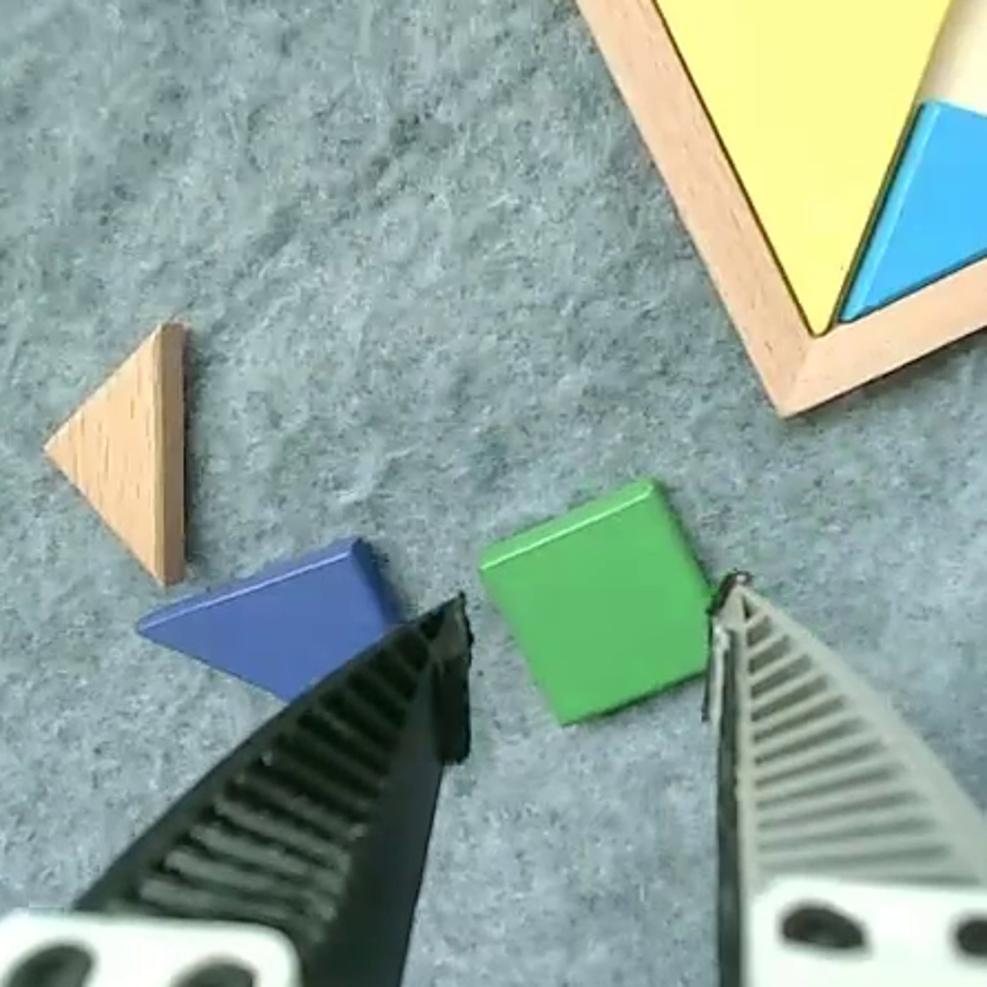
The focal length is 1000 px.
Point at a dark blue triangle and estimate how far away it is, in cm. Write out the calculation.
Pixel: (271, 618)
Opposite edges: (201, 661), (393, 591)
Size in pixels = √((393 − 201)² + (661 − 591)²) = 204 px
Actual size ≈ 3.9 cm
Depth = focal length × actual size / size in pixels = 1000 × 3.9 / 204 = 19.1 cm
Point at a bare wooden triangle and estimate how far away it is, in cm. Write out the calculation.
Pixel: (129, 450)
Opposite edges: (45, 453), (184, 454)
Size in pixels = √((184 − 45)² + (454 − 453)²) = 139 px
Actual size ≈ 2.6 cm
Depth = focal length × actual size / size in pixels = 1000 × 2.6 / 139 = 18.7 cm
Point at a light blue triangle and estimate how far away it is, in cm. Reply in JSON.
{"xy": [979, 184], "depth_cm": 15.0}
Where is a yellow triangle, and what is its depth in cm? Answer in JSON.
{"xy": [813, 65], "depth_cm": 14.7}
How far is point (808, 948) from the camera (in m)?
0.07
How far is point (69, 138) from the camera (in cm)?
17.3
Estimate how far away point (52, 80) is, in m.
0.17
